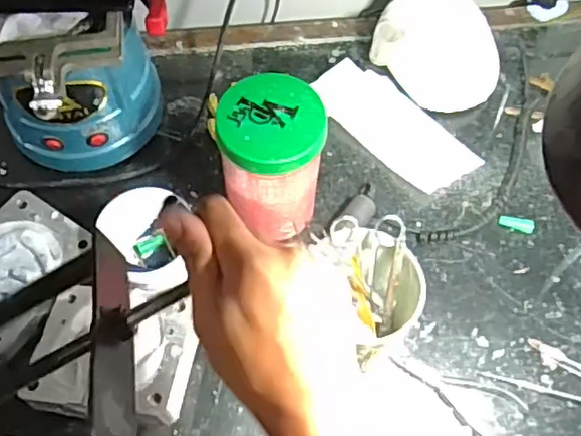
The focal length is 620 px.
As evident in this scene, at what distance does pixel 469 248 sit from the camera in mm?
652

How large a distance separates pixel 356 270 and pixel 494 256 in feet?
0.59

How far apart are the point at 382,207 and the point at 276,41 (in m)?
0.27

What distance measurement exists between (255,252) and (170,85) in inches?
18.51

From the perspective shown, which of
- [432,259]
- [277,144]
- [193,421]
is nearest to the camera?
[277,144]

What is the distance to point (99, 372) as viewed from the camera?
339mm

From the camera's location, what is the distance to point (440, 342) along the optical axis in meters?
0.61

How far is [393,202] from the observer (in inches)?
26.58

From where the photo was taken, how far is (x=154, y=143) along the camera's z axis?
2.282 feet

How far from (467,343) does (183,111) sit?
38.9 centimetres

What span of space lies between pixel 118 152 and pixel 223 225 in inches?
14.69

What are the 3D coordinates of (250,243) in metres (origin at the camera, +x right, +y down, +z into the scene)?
(-0.021, 0.013, 0.325)

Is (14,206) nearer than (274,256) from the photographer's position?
No

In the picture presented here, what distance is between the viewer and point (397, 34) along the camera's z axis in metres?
0.70

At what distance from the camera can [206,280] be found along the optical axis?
33.0cm

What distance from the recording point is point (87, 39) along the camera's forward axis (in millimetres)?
542

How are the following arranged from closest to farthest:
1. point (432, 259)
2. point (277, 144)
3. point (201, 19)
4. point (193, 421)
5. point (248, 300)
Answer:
point (248, 300) → point (277, 144) → point (193, 421) → point (432, 259) → point (201, 19)

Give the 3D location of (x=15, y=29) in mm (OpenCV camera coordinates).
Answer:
(-248, -169, 536)

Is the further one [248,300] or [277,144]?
[277,144]

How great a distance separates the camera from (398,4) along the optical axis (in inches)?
28.12

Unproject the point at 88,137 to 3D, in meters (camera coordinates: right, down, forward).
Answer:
(-0.209, -0.084, 0.629)

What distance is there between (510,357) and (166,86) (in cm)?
47.4
